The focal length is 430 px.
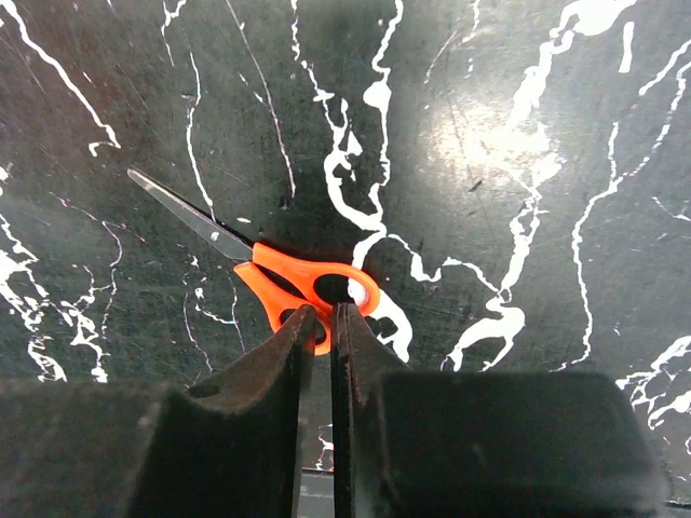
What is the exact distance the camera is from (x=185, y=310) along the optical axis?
0.526 feet

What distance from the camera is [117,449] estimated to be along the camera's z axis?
1.18 inches

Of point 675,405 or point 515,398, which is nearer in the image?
point 515,398

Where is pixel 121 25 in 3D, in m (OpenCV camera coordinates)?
(-0.059, -0.063, 0.111)

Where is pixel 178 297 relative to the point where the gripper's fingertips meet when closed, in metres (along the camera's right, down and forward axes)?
(-0.054, -0.004, 0.008)

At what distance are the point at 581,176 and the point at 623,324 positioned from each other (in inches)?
2.46

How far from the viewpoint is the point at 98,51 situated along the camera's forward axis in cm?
11.4

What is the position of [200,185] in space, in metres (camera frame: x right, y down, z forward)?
(-0.046, -0.025, 0.133)

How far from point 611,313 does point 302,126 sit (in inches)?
4.87

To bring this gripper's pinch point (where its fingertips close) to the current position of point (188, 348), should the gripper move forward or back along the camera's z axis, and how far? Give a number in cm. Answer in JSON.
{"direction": "forward", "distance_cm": 2.1}

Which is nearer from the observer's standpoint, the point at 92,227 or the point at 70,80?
the point at 70,80

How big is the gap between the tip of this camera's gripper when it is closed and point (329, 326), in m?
0.009

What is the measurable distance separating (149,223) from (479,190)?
0.108m

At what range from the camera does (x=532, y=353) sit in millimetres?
161

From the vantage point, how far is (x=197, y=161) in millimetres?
129

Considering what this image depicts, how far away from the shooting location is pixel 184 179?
133mm

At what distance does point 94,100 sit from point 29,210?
0.162 feet

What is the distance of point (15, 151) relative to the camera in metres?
0.131

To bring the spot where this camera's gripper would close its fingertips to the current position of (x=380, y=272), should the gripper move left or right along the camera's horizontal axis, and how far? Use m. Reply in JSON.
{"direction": "right", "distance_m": 0.020}

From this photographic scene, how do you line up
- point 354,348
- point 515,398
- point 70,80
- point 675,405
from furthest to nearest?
point 675,405 → point 70,80 → point 354,348 → point 515,398

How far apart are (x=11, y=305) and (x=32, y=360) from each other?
3.0 centimetres

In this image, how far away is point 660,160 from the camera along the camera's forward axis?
0.394ft

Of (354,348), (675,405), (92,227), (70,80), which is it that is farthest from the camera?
(675,405)

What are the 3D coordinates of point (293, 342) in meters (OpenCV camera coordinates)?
(-0.013, 0.019, 0.104)

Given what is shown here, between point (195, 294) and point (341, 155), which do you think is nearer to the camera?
point (341, 155)

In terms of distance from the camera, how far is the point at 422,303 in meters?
0.152

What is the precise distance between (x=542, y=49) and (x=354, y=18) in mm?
49
